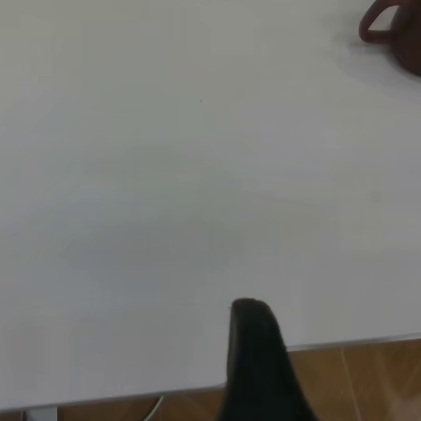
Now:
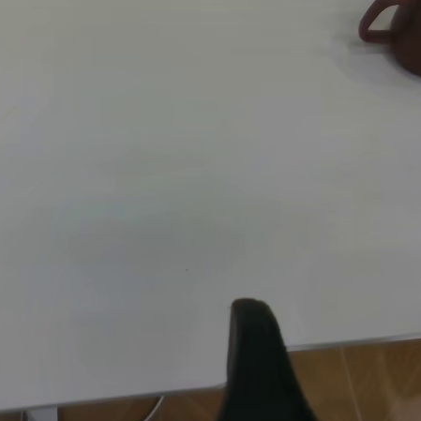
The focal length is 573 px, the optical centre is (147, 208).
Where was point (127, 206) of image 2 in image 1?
[127, 206]
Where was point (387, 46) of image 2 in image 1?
[387, 46]
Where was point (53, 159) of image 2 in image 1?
[54, 159]
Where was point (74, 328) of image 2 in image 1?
[75, 328]
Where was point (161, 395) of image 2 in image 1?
[161, 395]
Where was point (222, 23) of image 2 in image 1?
[223, 24]
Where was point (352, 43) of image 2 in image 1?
[352, 43]
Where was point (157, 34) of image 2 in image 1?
[158, 34]
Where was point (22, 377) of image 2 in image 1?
[23, 377]
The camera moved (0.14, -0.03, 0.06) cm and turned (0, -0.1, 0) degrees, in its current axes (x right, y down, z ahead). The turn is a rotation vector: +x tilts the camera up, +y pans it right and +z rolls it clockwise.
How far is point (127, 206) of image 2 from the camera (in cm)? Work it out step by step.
Same point in image 1: (127, 206)
Lens distortion: small
Corrected for the turn = (127, 206) rotated by (0, 0.1, 0) degrees = (128, 206)
Parallax in x = 128 − 127 = 1 px, too small to triangulate
Depth ≈ 47.9 cm
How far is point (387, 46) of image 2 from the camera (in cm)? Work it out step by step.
Same point in image 1: (387, 46)
Lens distortion: small
Corrected for the turn = (387, 46) rotated by (0, 0.1, 0) degrees = (388, 46)
Parallax in x = 388 − 387 = 1 px, too small to triangulate
Depth ≈ 53.4 cm
